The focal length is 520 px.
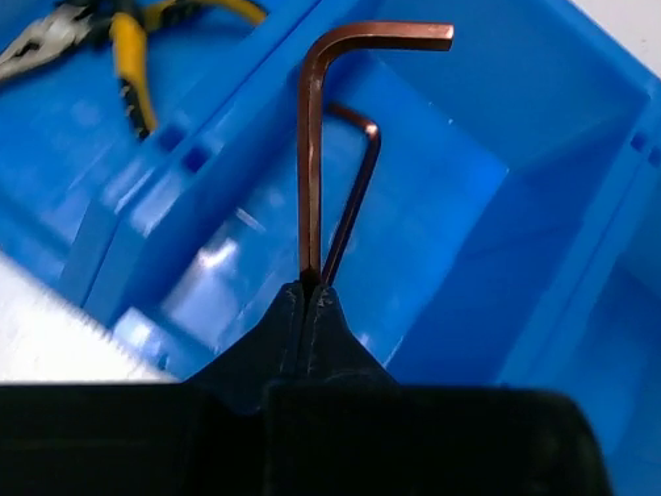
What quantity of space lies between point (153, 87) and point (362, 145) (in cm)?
12.4

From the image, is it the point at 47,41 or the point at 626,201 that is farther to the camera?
the point at 47,41

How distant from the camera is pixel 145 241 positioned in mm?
171

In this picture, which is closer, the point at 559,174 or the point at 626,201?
the point at 626,201

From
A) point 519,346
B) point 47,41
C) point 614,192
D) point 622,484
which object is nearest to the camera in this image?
point 519,346

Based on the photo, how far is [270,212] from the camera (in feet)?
0.956

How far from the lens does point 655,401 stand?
1.049 ft

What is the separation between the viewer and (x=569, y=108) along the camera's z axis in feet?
0.888

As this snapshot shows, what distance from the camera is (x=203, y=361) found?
0.734ft

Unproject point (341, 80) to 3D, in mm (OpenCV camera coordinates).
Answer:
(6, -102, 314)

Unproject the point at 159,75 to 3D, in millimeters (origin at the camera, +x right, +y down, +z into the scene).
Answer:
(-96, -97, 286)

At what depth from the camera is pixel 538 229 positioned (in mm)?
248

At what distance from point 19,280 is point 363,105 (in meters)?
0.213

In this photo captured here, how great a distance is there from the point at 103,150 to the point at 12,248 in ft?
0.260

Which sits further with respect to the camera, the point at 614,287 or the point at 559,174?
the point at 614,287

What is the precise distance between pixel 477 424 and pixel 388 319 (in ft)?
0.881

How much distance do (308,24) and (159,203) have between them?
0.090 meters

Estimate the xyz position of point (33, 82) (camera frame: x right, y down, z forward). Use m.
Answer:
(-0.156, -0.087, 0.268)

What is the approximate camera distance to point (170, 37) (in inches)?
11.48

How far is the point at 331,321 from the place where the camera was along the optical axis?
0.367 feet

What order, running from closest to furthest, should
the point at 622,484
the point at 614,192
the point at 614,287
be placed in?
the point at 614,192, the point at 622,484, the point at 614,287

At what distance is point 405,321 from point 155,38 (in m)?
0.216

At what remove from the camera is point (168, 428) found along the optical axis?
0.036 metres
